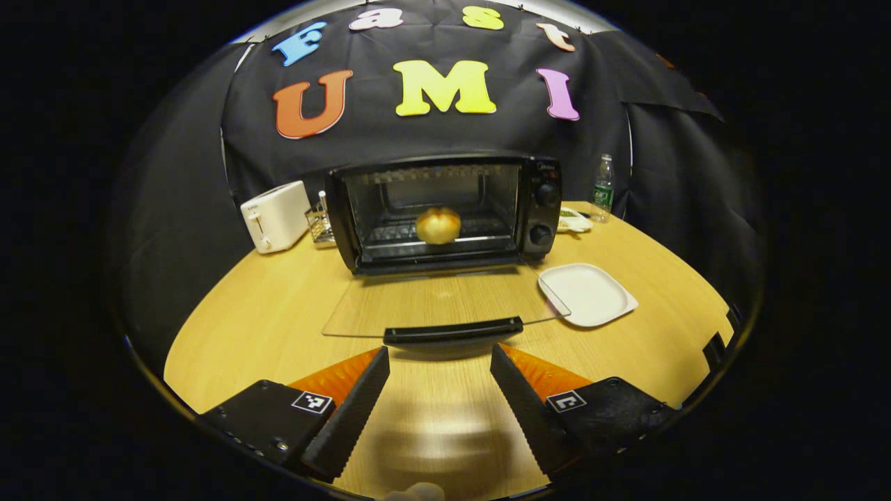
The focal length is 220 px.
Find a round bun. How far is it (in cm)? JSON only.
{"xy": [437, 223], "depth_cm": 30.8}
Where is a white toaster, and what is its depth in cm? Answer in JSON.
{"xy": [273, 211], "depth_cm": 39.3}
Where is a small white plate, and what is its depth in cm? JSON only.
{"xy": [580, 286], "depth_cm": 28.0}
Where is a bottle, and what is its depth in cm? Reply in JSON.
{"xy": [604, 172], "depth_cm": 43.0}
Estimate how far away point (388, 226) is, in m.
0.392
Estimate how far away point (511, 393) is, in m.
0.095
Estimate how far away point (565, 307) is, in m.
0.248
